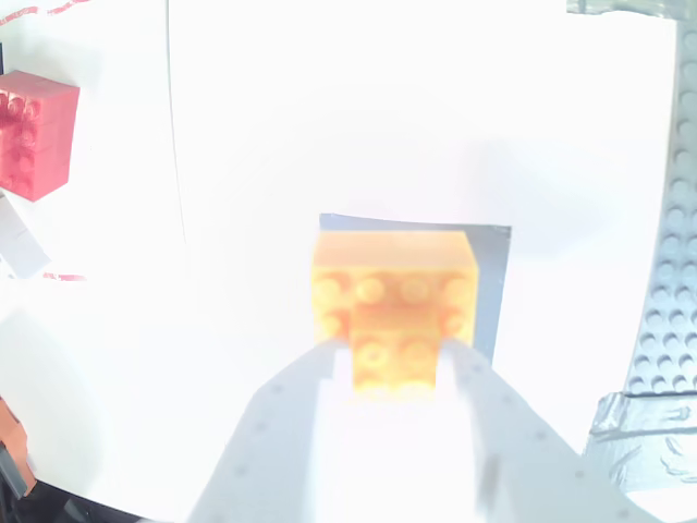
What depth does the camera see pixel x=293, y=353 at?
Approximately 7.1 inches.
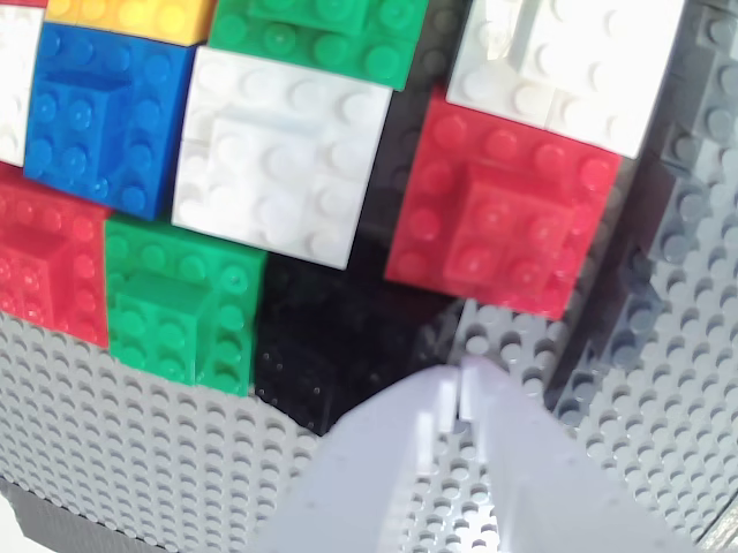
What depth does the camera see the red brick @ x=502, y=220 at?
Approximately 3.5 inches.
